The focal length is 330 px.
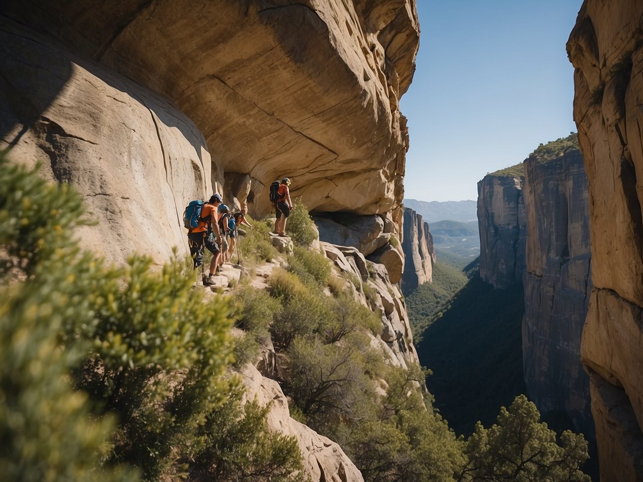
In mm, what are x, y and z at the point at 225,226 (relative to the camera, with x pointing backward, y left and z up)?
(-7111, 2053, 320)

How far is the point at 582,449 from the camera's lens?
33.6ft

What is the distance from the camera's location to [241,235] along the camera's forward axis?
1072 cm

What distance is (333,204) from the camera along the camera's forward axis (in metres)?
19.7

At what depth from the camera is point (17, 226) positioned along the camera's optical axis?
1.95 metres

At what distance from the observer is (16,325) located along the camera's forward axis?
1479mm

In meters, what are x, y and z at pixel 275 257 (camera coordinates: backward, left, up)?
(-10.37, 1.43, -0.52)

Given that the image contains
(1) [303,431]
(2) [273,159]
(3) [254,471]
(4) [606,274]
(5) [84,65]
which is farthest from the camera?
(2) [273,159]

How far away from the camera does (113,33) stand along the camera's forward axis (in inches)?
292

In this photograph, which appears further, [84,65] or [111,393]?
[84,65]

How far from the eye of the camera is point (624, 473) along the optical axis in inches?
265

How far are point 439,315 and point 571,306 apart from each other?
3276cm

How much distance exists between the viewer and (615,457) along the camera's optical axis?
282 inches

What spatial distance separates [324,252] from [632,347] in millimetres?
10181

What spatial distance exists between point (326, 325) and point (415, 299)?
242ft

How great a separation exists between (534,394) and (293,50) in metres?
43.0

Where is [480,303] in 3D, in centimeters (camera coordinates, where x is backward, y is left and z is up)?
(-6118, -3016, -1179)

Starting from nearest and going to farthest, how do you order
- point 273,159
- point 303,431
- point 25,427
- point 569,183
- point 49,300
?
1. point 25,427
2. point 49,300
3. point 303,431
4. point 273,159
5. point 569,183

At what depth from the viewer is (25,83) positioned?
468cm

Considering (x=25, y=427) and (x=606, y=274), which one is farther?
(x=606, y=274)

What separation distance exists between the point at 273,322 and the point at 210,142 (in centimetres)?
672

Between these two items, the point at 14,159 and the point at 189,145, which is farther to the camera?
the point at 189,145

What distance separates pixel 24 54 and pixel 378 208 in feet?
62.1
